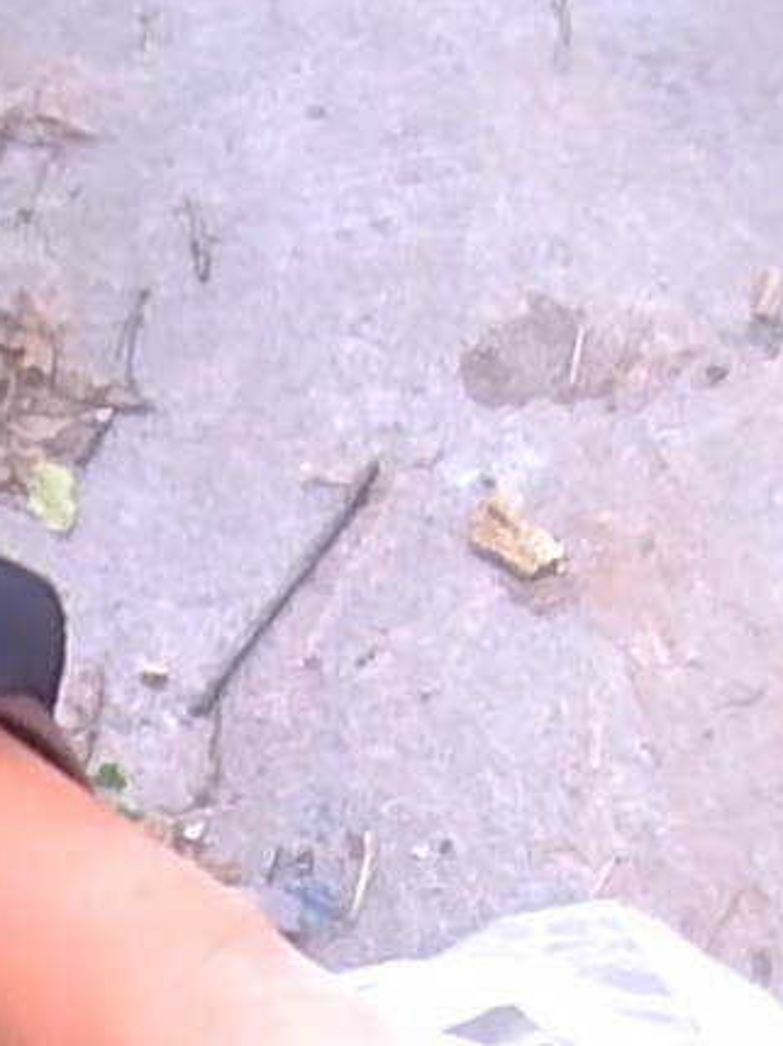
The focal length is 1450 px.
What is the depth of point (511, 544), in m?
0.869
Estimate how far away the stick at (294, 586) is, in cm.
86.6
